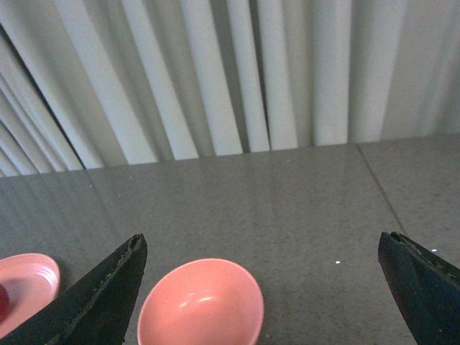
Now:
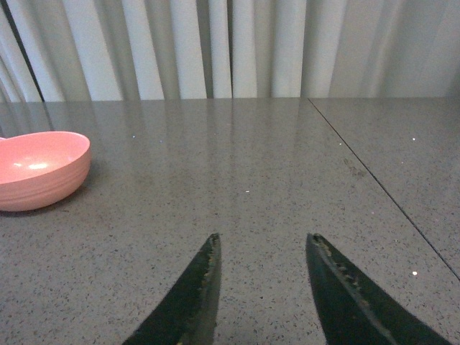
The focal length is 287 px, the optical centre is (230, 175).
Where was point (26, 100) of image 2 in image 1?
[69, 168]
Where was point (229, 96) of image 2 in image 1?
[267, 149]
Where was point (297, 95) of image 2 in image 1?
[344, 142]
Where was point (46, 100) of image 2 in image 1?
[86, 167]
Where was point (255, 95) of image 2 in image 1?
[295, 146]
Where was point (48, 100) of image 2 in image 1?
[88, 167]
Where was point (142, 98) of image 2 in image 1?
[177, 158]
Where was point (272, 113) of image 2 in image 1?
[316, 180]
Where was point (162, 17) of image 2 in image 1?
[188, 79]
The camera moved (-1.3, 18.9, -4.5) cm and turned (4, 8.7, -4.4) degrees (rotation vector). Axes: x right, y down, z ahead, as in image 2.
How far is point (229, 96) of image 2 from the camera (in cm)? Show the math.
In image 1: (267, 149)
Lens distortion: small
Corrected for the turn = (267, 149) rotated by (-4, -8.7, 4.4) degrees = (224, 170)
Parallax in y = 170 - 96 = 74 px
Pixels from centre = 170 - 175 = -5 px
Depth = (focal length · move down - pixels from centre · move ahead) / parallax = (287 · 18.9 - (-5) · (-4.5)) / 74 = (5424.3 - 22.5) / 74 = 5401.8 / 74 = 73.0 cm
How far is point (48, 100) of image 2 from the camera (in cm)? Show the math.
In image 1: (88, 167)
Lens distortion: small
Corrected for the turn = (88, 167) rotated by (-4, -8.7, 4.4) degrees = (29, 174)
Parallax in y = 174 - 100 = 74 px
Pixels from centre = 174 - 175 = -1 px
Depth = (focal length · move down - pixels from centre · move ahead) / parallax = (287 · 18.9 - (-1) · (-4.5)) / 74 = (5424.3 - 4.5) / 74 = 5419.8 / 74 = 73.2 cm
